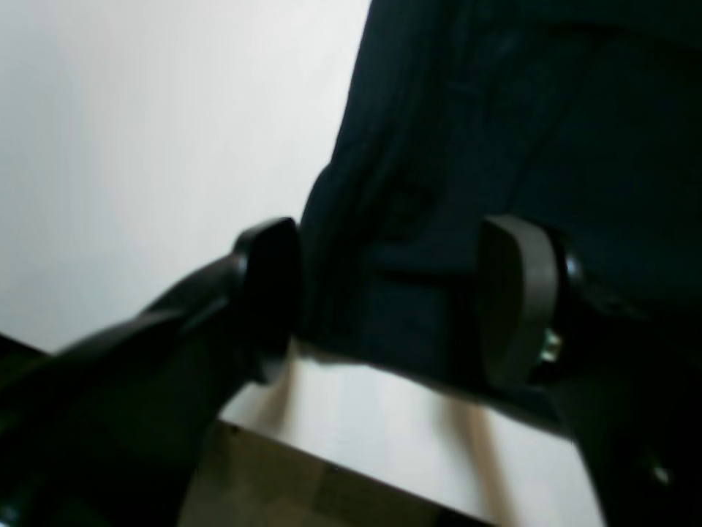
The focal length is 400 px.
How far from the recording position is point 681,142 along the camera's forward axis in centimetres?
14.2

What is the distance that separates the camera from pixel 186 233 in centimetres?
17.6

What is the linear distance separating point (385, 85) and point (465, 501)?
0.164 m

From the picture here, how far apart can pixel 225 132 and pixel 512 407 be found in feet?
0.529

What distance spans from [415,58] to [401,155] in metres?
0.040

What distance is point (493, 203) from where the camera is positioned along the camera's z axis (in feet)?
0.475

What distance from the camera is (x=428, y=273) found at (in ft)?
0.482

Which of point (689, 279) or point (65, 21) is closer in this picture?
point (689, 279)

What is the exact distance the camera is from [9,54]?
19.8 cm

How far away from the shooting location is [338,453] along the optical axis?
0.159 m

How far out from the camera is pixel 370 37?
0.162 metres

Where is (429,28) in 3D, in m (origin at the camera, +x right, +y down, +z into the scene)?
(0.031, -0.093, 0.155)

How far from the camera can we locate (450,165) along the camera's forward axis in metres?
0.147

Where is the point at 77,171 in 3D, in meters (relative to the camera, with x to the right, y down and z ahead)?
(-0.119, -0.040, 0.188)

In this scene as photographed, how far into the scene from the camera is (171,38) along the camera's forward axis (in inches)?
7.14

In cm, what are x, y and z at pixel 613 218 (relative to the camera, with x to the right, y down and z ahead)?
(9.6, -1.7, 13.6)

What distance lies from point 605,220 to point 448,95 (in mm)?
76

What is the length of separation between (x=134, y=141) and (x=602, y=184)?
19.3 cm

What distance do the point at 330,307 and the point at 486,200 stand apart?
0.073 meters
